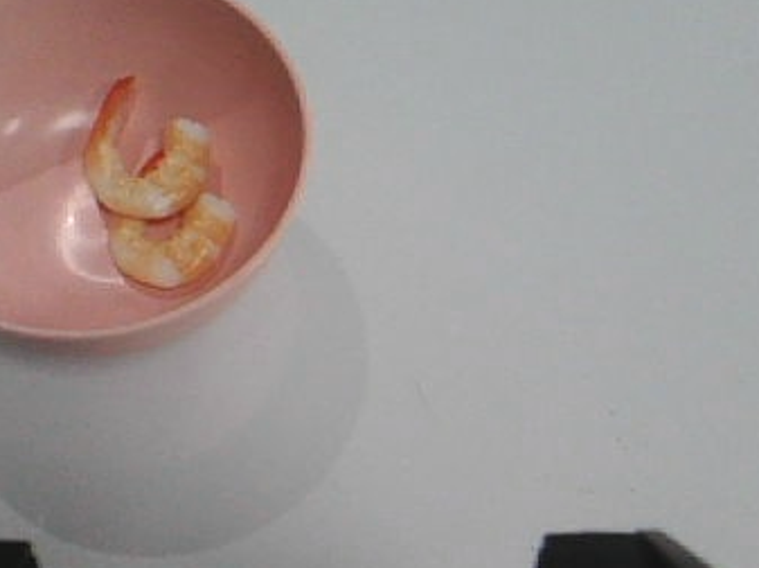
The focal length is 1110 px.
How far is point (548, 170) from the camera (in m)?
0.398
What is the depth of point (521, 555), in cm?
33.9
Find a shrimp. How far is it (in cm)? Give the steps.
Pixel: (167, 262)
Edges: (115, 260), (233, 228)
Apparent span = sqrt((233 - 115)**2 + (260 - 228)**2) = 122 px
True span ~ 4.0 cm
Depth = focal length * true span / apparent span = 1110 * 4.0 / 122 = 36.4 cm
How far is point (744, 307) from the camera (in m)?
0.377
